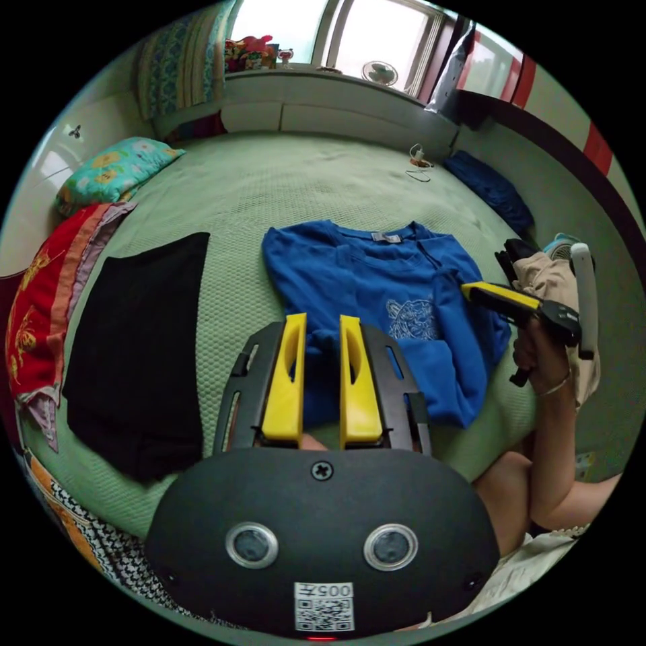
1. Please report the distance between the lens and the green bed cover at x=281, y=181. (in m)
~0.430 m
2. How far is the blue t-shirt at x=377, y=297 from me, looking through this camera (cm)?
~29.5 cm
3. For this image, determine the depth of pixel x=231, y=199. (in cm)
~36.5 cm
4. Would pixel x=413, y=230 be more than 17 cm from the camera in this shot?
Yes
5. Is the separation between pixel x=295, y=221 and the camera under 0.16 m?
No
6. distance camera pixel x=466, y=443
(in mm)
~218 mm
